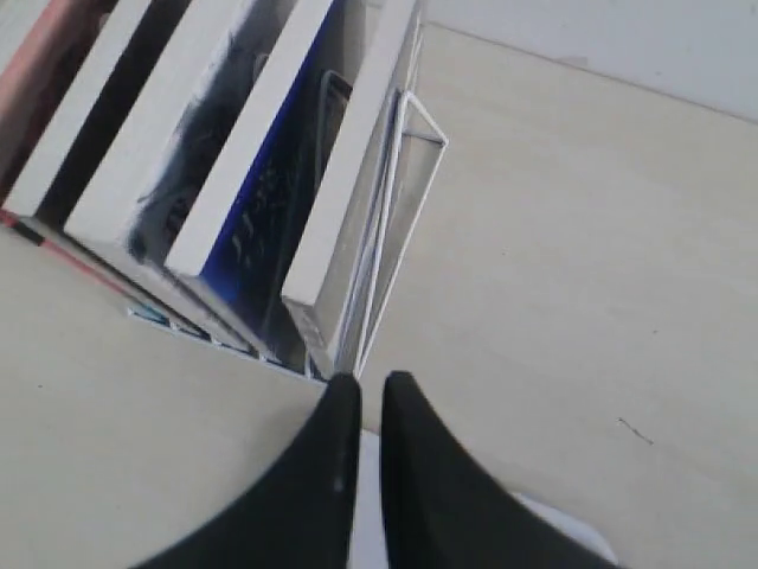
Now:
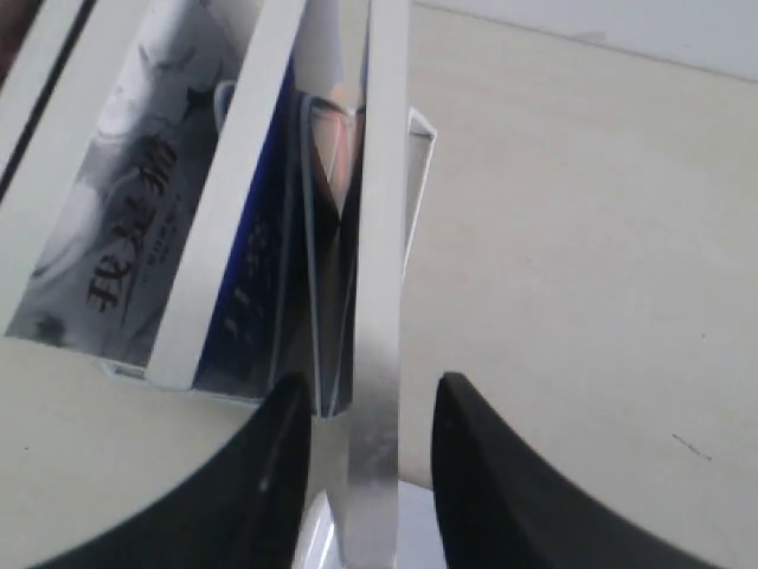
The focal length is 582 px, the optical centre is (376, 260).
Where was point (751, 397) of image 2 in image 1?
[690, 387]
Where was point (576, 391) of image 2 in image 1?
[533, 369]
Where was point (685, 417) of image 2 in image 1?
[629, 400]
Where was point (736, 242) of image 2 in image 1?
[688, 250]
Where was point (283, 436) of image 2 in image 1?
on the gripper
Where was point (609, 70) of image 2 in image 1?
[588, 93]
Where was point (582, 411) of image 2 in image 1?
[537, 387]
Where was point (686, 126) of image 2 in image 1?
[652, 146]
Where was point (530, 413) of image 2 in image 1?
[490, 385]
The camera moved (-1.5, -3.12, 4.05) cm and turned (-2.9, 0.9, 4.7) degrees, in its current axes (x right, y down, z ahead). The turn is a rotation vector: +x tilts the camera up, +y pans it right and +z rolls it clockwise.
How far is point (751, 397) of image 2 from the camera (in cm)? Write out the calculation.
In image 1: (690, 387)
Lens distortion: small
With the camera's turn undone = (690, 387) rotated by (2.9, -0.9, -4.7) degrees = (684, 330)
Parallax in x = 684 − 751 = -67 px
Pixels from centre = 684 − 376 = 308 px
Depth = (focal length × move right − pixels from centre × move ahead) / parallax = (582 × (-1.5) − 308 × 4.05) / (-67) = (-873 − 1247.4) / (-67) = -2120.4 / (-67) = 31.6 cm
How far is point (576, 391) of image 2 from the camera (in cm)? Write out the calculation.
In image 1: (533, 369)
Lens distortion: small
With the camera's turn undone = (533, 369) rotated by (2.9, -0.9, -4.7) degrees = (529, 326)
Parallax in y = 326 − 391 = -65 px
Pixels from centre = 326 − 260 = 66 px
Depth = (focal length × move down − pixels from centre × move ahead) / parallax = (582 × (-3.12) − 66 × 4.05) / (-65) = (-1815.84 − 267.3) / (-65) = -2083.14 / (-65) = 32.0 cm
